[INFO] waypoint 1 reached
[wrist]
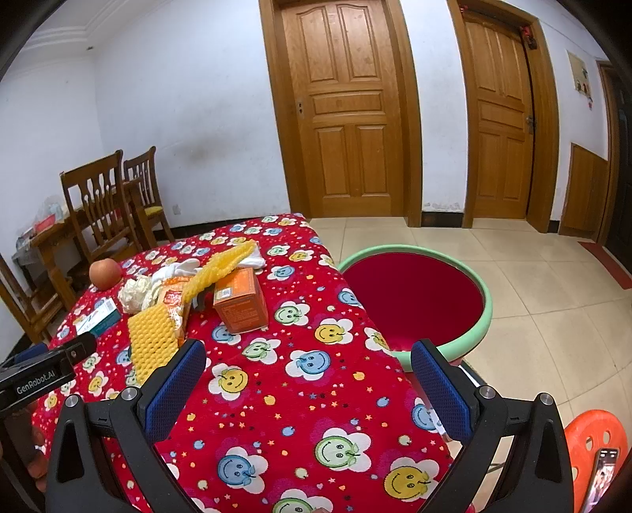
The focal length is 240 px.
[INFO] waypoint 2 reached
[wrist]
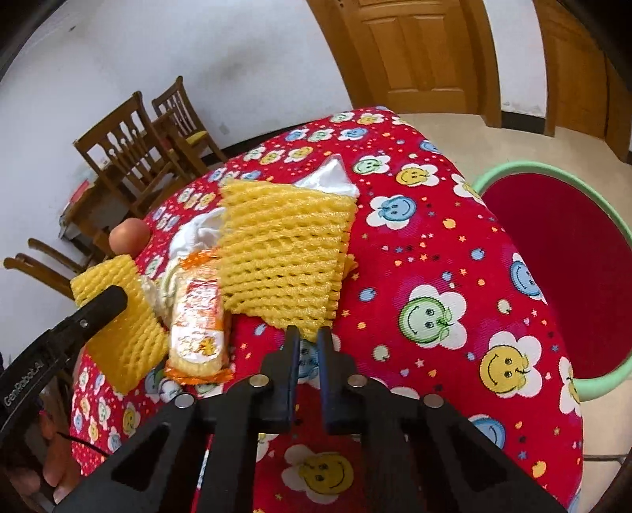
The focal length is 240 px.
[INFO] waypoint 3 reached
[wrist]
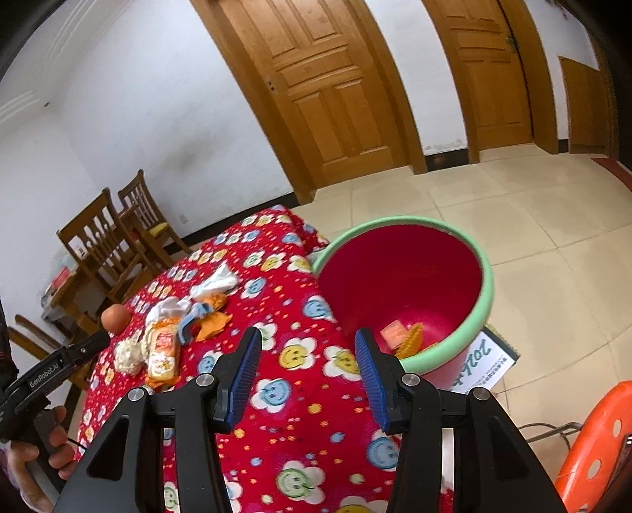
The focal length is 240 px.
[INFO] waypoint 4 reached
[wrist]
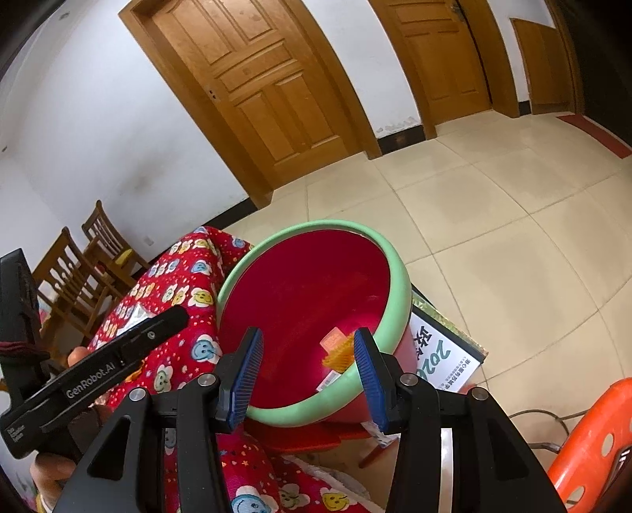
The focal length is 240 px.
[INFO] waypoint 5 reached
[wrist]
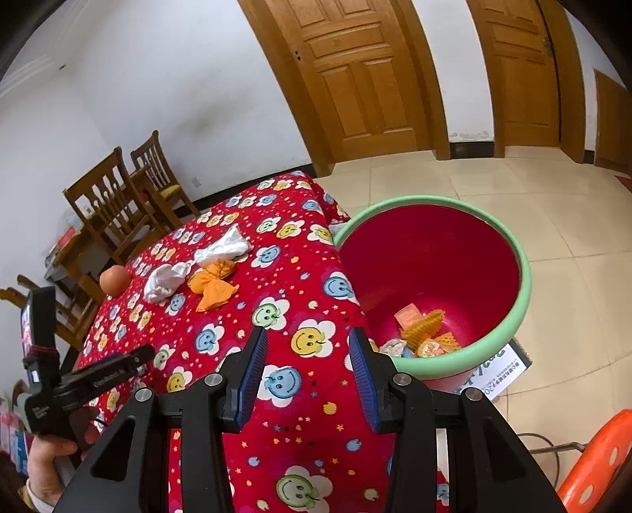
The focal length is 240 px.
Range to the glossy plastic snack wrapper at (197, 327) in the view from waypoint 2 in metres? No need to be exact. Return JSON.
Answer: {"estimate_m": 0.14}
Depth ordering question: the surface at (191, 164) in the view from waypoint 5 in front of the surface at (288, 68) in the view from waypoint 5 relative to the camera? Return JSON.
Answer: {"estimate": false}
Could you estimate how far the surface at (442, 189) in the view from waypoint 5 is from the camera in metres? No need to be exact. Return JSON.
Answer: {"estimate_m": 1.15}
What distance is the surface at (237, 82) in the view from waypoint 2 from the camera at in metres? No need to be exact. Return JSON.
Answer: {"estimate_m": 1.32}
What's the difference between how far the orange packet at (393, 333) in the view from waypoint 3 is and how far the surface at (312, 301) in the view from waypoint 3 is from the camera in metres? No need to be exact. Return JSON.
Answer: {"estimate_m": 0.17}
